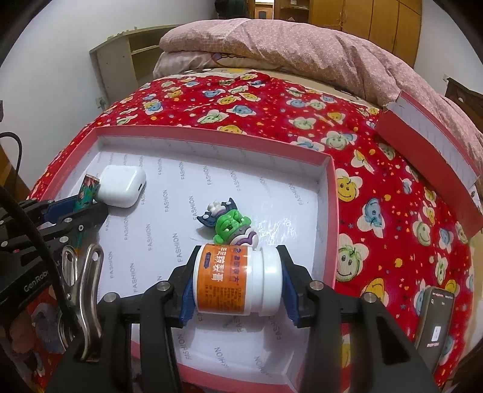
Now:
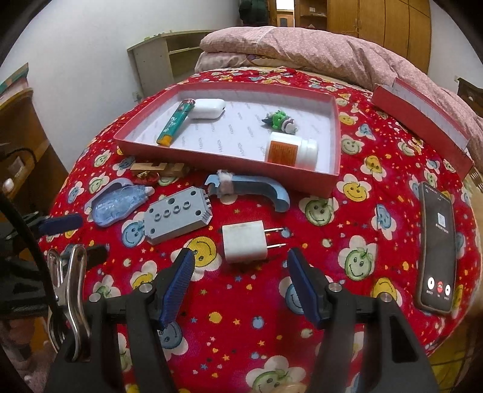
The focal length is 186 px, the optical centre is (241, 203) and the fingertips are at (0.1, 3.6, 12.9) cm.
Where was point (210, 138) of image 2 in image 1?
[122, 258]
